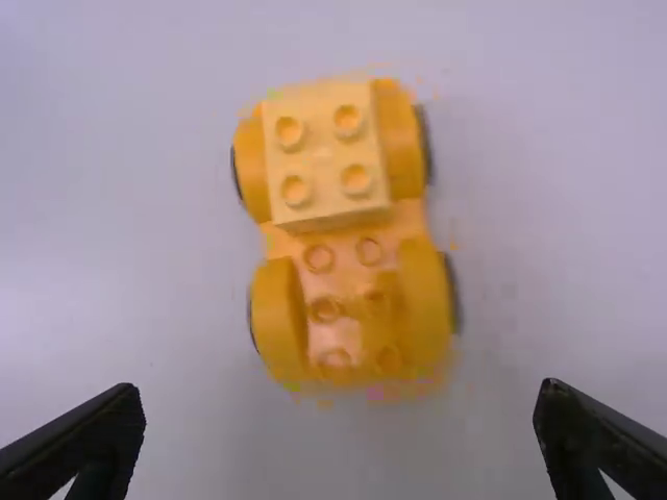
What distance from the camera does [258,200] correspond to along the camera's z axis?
0.400ft

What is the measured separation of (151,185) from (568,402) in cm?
15.3

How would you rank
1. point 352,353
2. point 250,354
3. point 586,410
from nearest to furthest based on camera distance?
point 586,410 < point 352,353 < point 250,354

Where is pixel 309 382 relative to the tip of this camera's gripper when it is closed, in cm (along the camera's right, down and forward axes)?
(-0.9, 0.4, 2.9)

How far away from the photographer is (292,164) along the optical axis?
0.362 feet

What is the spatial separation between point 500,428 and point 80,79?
0.691 ft

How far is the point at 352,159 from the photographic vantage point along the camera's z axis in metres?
0.108

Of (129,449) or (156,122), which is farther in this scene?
(156,122)

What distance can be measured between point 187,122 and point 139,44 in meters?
0.043

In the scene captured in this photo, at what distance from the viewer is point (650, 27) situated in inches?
5.49

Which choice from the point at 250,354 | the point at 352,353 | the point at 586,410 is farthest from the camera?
the point at 250,354

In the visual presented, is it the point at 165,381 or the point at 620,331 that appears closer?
the point at 620,331

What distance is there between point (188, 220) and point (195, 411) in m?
0.071

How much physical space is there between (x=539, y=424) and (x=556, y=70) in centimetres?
11.9

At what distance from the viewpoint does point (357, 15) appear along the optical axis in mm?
156

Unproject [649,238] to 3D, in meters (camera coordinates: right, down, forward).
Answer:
(0.103, -0.006, 0.132)

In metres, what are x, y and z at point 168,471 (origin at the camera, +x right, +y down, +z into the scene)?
(-0.060, 0.078, 0.146)

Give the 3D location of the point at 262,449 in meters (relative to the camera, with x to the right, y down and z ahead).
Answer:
(-0.025, 0.068, 0.142)

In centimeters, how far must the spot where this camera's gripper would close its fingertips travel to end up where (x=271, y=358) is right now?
2.9

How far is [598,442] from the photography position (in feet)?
0.236

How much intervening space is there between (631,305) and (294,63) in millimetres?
146

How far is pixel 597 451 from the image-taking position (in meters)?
0.072

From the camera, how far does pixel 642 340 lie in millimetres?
129

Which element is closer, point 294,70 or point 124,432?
point 124,432

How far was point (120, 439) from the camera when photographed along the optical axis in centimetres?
8.6

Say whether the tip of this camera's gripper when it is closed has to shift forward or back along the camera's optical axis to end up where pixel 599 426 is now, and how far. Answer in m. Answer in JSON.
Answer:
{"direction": "back", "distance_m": 0.023}

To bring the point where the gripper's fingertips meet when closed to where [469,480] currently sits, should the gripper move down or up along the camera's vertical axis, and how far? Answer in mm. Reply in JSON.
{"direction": "down", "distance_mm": 39}
